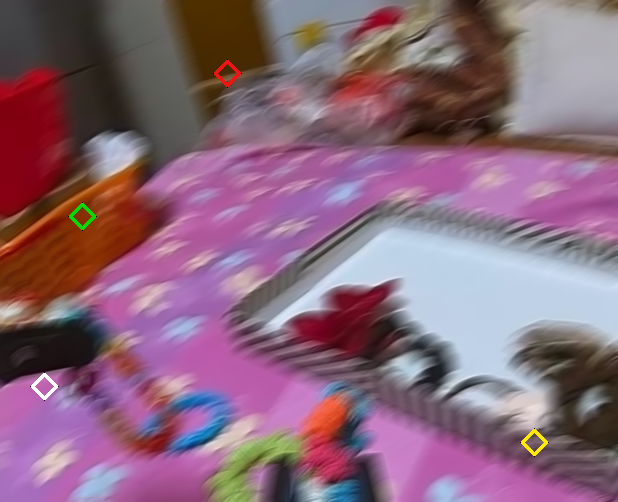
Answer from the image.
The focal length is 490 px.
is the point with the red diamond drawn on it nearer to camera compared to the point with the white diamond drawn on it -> no
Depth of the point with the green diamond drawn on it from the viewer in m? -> 0.619 m
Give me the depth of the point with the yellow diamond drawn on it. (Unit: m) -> 0.226 m
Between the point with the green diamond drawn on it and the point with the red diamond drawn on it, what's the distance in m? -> 1.005 m
